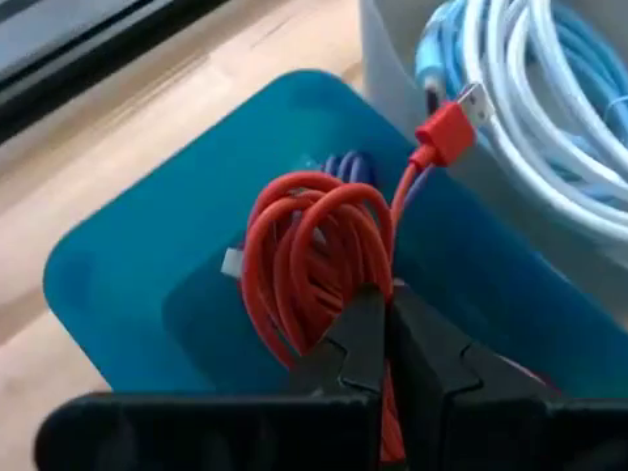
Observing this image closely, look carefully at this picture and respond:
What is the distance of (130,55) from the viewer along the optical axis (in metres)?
0.26

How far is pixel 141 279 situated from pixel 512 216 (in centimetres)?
14.5

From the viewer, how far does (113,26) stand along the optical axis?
25.3cm

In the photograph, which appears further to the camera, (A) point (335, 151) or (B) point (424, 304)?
(A) point (335, 151)

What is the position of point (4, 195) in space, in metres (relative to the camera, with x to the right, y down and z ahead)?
(-0.163, -0.021, 0.234)

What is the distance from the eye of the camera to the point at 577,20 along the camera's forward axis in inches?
8.66

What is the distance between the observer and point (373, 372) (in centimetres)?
6.4

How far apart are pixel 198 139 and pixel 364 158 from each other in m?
0.06

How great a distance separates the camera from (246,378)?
183mm

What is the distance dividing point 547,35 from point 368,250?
0.349 feet

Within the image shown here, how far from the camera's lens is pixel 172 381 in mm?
163

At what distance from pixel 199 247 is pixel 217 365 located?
0.05 m

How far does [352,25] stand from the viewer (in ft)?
0.87

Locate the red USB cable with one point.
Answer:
(315,255)

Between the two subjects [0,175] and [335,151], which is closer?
[335,151]

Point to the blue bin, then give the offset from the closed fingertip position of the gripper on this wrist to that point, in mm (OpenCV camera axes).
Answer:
(119, 281), offset (-90, -3, 54)

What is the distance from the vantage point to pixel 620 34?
22.0 centimetres

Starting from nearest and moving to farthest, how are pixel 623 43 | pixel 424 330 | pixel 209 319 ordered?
pixel 424 330
pixel 209 319
pixel 623 43

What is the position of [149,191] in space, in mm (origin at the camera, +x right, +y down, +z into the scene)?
(-60, -16, 159)
